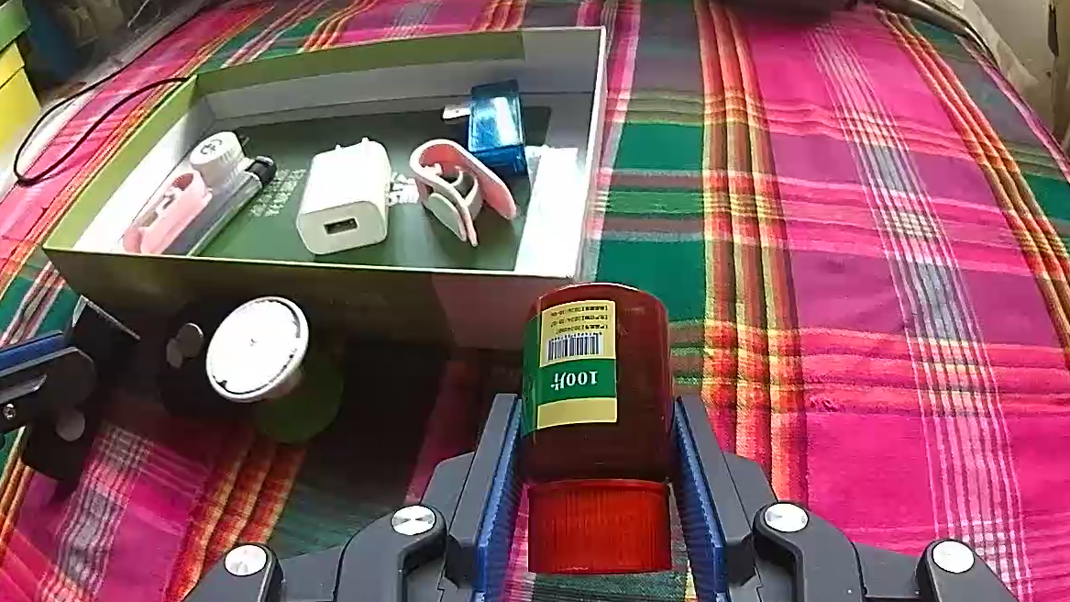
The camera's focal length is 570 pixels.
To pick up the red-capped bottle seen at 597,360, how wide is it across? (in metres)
Somewhere near 0.027 meters.
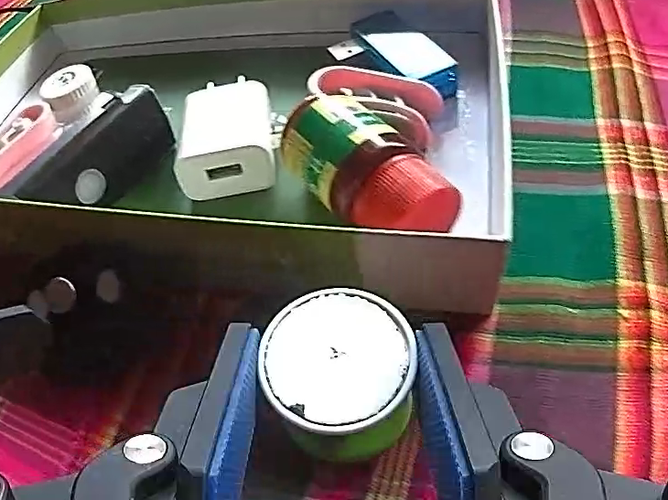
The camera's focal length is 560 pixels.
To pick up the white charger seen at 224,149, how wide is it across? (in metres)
Somewhere near 0.032 meters.
